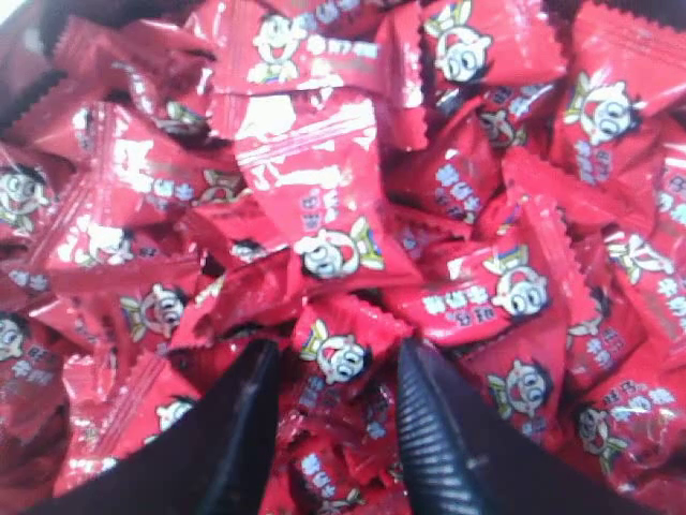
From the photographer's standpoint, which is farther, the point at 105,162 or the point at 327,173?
the point at 105,162

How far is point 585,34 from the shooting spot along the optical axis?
0.108 metres

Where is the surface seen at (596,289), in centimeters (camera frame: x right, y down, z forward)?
(6.1, 1.3, 12.7)

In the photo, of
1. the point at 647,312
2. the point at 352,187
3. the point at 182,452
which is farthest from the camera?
the point at 647,312

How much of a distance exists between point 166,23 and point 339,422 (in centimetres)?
10.1

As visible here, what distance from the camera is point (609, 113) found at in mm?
105

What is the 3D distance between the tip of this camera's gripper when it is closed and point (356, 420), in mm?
16

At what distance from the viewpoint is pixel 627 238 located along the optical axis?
128 mm

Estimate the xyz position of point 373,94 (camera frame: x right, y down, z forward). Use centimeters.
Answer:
(0.7, -2.8, 10.8)

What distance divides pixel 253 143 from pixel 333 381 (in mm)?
56

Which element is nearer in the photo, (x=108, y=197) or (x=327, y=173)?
(x=327, y=173)

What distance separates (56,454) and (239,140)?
11.3 cm

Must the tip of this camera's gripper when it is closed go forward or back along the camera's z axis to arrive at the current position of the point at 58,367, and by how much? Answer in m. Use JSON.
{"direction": "forward", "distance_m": 0.020}

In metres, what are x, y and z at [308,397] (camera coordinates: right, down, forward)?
(-0.008, 0.037, 0.122)

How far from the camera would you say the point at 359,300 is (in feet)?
0.389

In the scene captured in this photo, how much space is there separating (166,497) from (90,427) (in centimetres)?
8.6

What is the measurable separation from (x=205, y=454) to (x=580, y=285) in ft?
0.295

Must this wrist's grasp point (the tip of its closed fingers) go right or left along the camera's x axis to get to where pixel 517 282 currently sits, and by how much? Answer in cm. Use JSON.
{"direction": "right", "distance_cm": 3.8}

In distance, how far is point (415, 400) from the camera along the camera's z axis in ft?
0.324

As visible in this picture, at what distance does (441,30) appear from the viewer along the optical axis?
0.107 meters

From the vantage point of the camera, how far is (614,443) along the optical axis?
12.6cm

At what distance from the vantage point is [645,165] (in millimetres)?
111

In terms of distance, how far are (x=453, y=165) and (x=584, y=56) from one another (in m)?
0.034

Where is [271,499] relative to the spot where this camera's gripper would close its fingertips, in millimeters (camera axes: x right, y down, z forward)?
(-17, 35, 14)

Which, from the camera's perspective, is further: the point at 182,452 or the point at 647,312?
the point at 647,312

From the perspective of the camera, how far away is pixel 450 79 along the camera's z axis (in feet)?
0.364

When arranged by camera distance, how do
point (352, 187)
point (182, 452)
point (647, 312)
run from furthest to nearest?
point (647, 312) > point (352, 187) > point (182, 452)
